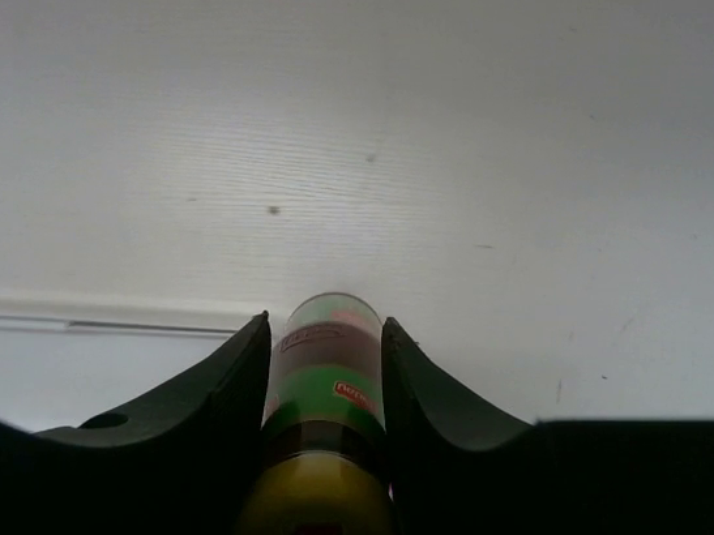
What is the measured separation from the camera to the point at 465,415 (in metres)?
0.079

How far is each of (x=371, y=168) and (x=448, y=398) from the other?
0.274m

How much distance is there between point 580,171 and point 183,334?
11.40 inches

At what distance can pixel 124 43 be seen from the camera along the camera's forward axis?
0.341 metres

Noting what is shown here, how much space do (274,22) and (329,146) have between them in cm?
9.2

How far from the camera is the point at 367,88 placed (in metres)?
0.346

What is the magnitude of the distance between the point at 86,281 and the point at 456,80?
28.5 cm

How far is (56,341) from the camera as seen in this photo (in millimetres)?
333

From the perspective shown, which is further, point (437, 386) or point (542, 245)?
point (542, 245)

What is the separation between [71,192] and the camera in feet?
1.117

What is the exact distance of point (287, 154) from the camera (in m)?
0.345

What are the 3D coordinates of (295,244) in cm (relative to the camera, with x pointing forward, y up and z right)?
(34.5, 1.5, -4.2)

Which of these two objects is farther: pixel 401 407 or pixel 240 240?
pixel 240 240

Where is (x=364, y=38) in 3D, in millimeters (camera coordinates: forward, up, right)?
(346, 155, 5)

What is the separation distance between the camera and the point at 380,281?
13.66 inches

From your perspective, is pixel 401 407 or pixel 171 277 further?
pixel 171 277

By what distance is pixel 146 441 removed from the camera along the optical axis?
0.197 ft

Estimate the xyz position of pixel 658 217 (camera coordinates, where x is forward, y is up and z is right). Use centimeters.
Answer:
(35.2, 3.4, 20.7)

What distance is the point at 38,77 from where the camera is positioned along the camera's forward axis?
339mm

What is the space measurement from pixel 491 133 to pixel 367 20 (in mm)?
114

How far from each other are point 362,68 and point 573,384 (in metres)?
0.259
